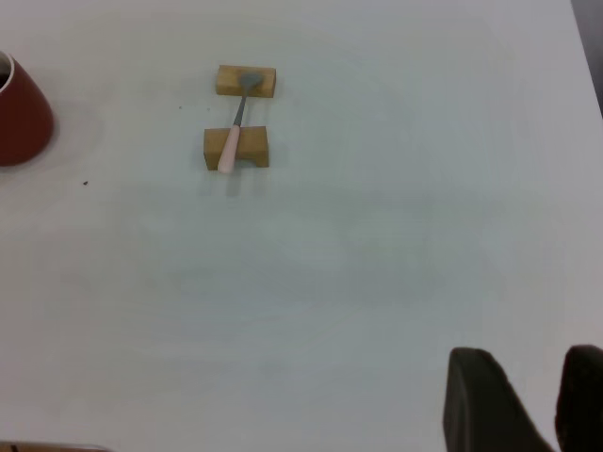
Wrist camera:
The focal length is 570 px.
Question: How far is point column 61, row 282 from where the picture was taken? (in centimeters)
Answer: 51 cm

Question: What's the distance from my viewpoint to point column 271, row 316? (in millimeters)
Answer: 499 mm

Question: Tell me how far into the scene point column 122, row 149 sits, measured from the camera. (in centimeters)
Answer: 58 cm

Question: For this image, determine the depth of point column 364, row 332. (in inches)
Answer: 19 in

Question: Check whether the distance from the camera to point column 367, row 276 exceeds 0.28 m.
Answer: yes

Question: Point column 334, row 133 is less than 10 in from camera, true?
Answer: no

